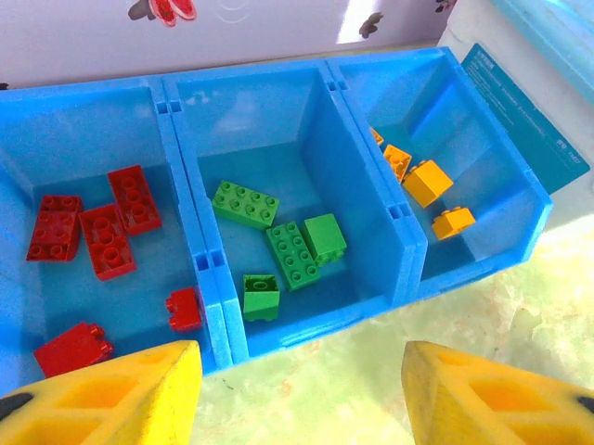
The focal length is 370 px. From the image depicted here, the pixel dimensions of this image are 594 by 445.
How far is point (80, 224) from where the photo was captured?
338mm

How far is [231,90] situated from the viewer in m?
0.33

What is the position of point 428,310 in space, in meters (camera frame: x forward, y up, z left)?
(0.383, -0.093, -0.138)

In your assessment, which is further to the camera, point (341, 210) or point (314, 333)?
point (341, 210)

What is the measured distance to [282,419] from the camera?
1.028ft

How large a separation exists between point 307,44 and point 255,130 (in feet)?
0.68

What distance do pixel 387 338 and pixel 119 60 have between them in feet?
1.43

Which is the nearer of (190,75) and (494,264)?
(190,75)

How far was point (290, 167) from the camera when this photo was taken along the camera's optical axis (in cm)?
42.1

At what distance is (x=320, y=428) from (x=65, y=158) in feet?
1.09

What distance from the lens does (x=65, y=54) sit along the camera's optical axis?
0.40 m

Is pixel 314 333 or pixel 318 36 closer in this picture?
pixel 314 333

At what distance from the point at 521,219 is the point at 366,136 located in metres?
0.18

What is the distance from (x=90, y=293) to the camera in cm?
32.3

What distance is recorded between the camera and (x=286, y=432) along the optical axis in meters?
0.31

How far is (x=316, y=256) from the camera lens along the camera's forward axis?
1.155 ft

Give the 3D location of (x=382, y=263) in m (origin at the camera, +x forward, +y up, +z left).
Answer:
(0.315, -0.036, -0.074)
